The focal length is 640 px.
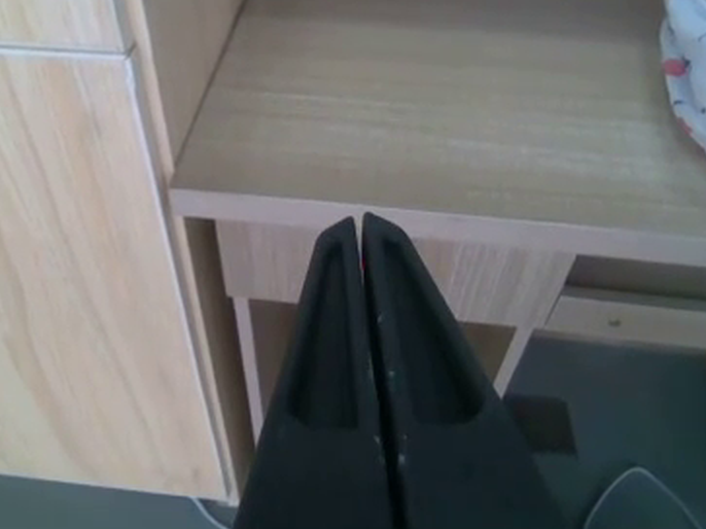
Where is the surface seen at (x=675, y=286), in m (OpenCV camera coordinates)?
(0.263, 0.019, 0.539)

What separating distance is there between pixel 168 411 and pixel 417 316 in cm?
65.8

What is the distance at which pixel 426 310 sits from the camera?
0.092 meters

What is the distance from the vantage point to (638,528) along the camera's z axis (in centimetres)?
98.5

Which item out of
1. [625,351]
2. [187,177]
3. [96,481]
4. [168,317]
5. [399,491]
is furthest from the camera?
[625,351]

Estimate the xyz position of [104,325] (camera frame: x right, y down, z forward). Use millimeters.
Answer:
(-230, 58, 582)

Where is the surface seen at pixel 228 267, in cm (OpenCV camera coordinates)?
(-10.1, 0.3, 53.0)

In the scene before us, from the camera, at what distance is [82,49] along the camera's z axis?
0.372 meters

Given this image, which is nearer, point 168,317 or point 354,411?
point 354,411

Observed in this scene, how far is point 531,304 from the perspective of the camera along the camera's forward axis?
0.544m

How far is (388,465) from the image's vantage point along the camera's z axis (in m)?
0.073

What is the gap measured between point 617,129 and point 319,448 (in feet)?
1.712

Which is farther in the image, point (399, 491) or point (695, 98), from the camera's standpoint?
point (695, 98)

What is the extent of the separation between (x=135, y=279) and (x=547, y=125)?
36.2 centimetres

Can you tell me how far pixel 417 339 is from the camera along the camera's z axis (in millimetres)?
90

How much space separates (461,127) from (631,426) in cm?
77.1

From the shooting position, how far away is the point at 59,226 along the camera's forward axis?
486mm

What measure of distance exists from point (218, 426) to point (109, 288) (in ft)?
0.855

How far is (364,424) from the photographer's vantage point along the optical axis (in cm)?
7.7

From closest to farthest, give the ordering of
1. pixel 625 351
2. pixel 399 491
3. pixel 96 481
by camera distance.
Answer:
pixel 399 491
pixel 96 481
pixel 625 351

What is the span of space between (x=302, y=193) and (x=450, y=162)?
11.7cm

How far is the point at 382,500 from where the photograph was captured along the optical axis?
69mm

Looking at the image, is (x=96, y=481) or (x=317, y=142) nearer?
(x=317, y=142)
